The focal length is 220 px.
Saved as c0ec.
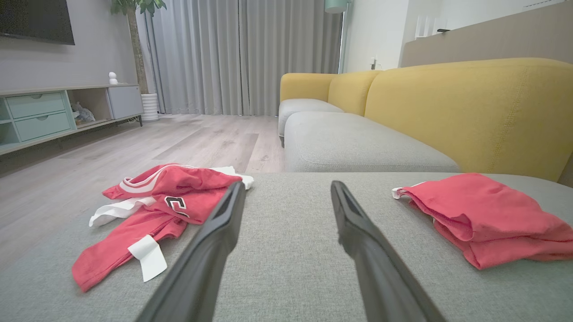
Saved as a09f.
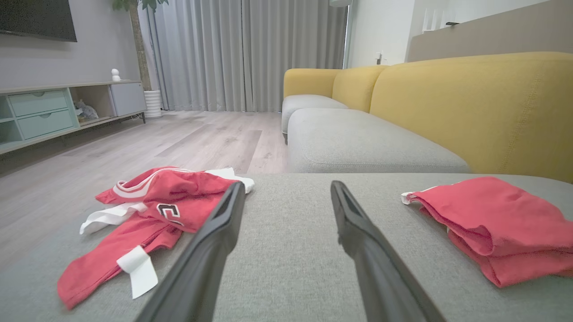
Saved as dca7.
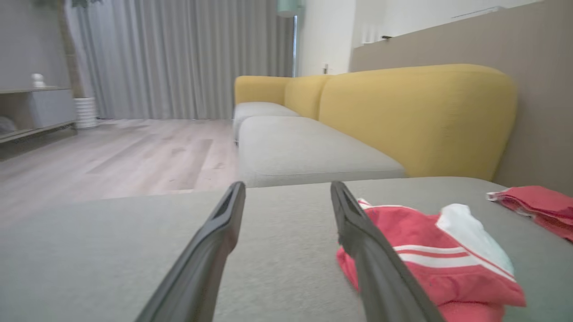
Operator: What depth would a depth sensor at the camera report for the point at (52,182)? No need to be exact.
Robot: ~1.2 m.
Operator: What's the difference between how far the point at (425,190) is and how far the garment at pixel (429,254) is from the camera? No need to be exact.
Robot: ~0.3 m.
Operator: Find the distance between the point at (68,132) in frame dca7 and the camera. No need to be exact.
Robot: ~2.3 m.
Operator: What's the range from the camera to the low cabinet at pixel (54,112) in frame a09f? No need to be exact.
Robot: ~1.5 m.
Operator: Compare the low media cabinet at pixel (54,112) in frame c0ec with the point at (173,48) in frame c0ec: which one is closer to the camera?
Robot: The low media cabinet at pixel (54,112) in frame c0ec.
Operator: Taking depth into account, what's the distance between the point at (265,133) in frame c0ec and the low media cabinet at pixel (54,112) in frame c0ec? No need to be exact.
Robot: ~1.8 m.
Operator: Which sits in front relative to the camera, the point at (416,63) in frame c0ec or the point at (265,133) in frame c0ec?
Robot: The point at (416,63) in frame c0ec.
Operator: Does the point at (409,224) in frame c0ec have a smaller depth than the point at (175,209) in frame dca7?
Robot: Yes.
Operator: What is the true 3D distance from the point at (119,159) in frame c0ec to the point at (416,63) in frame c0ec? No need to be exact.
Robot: ~2.3 m.
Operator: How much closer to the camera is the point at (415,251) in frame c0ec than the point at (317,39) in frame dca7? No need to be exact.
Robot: 2.2 m.
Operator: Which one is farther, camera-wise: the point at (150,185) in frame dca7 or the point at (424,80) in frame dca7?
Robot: The point at (150,185) in frame dca7.
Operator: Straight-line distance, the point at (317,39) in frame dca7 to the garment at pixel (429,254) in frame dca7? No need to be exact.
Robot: ~2.8 m.
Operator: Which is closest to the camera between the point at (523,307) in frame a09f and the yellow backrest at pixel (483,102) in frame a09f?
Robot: The point at (523,307) in frame a09f.
